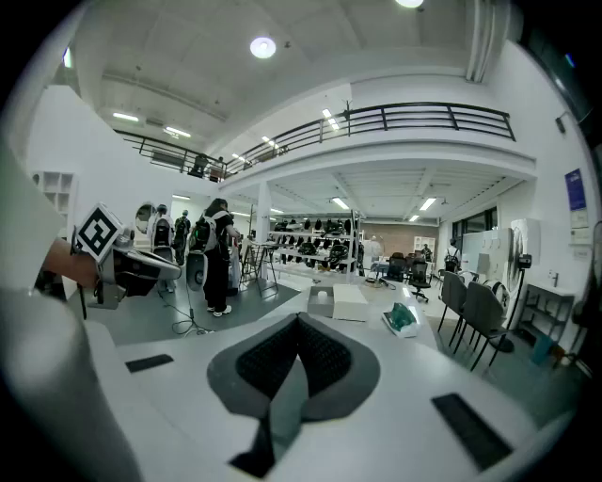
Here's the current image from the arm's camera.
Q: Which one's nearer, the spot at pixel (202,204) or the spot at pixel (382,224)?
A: spot at pixel (202,204)
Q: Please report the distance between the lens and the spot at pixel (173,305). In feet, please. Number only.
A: 5.1
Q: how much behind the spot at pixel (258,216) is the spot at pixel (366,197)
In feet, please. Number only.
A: 3.0
